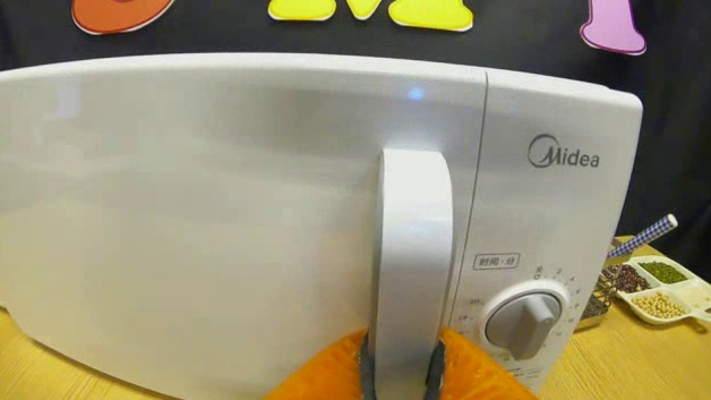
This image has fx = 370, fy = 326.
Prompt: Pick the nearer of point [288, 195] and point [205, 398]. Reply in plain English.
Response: Going with point [288, 195].

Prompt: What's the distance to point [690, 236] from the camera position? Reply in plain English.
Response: I'd estimate 59.8 cm.

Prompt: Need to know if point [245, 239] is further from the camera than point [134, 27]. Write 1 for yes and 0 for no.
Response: 0

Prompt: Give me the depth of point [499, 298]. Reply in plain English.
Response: It's 13.1 cm away.

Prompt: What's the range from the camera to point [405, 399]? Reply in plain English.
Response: Estimated at 12.2 cm.

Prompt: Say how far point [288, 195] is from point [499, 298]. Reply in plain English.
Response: Straight line: 9.2 cm.

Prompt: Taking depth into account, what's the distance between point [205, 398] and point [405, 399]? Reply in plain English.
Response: I'd say 13.2 cm.

